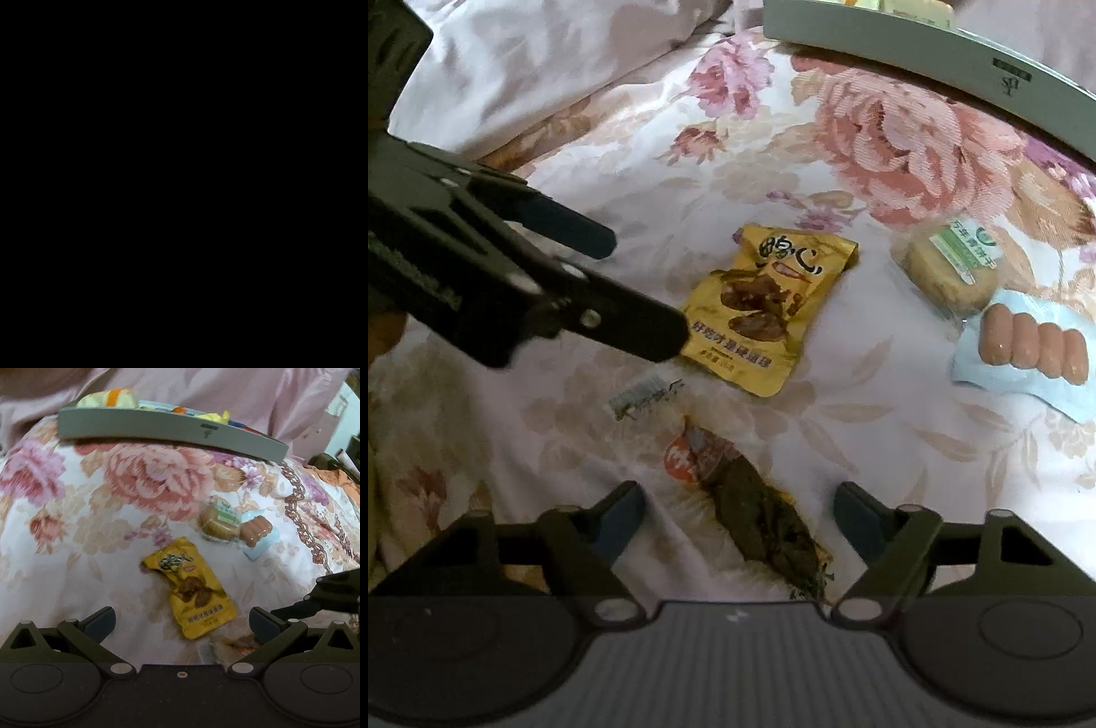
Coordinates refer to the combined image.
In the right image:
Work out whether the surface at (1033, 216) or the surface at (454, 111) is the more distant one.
The surface at (454, 111).
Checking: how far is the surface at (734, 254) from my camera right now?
Approx. 21.7 cm.
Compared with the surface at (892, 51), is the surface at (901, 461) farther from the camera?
No.
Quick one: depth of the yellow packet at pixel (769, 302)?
Approx. 19.5 cm.
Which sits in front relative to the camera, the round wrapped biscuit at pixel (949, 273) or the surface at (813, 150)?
The round wrapped biscuit at pixel (949, 273).
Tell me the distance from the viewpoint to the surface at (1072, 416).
Approx. 14.8 cm.
